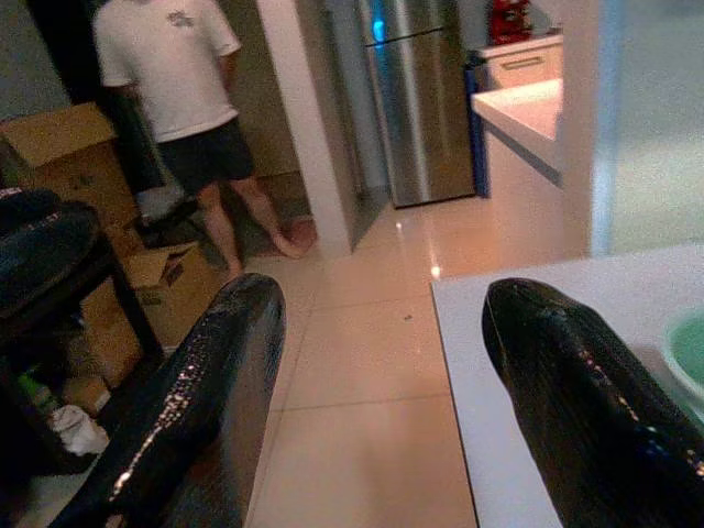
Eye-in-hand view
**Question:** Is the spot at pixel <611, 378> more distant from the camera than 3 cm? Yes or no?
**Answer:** Yes.

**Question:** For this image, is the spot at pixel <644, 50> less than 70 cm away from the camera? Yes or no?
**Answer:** Yes.

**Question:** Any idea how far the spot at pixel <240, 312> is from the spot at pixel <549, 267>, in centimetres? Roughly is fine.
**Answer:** Straight line: 42 cm.

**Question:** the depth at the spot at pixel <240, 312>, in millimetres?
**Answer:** Around 77 mm.

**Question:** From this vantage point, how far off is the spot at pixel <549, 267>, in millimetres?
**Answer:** It's 437 mm away.

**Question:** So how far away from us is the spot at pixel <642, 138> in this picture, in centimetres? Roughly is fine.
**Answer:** About 43 cm.

